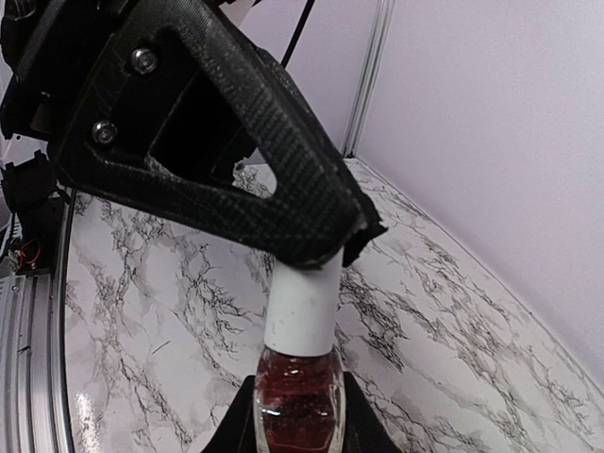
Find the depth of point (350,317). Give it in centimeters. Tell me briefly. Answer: Point (350,317) is at a depth of 42.8 cm.
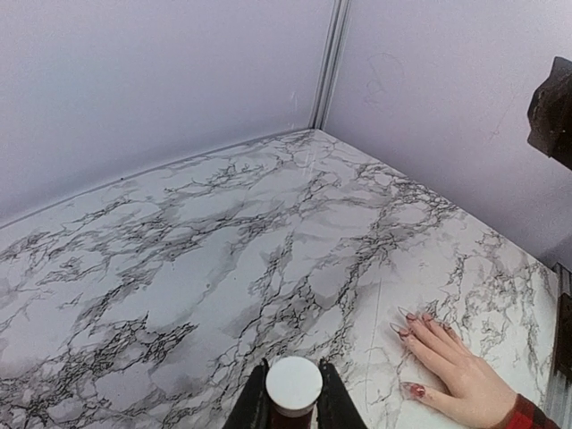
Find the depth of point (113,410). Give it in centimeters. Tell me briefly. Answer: Point (113,410) is at a depth of 20.1 cm.
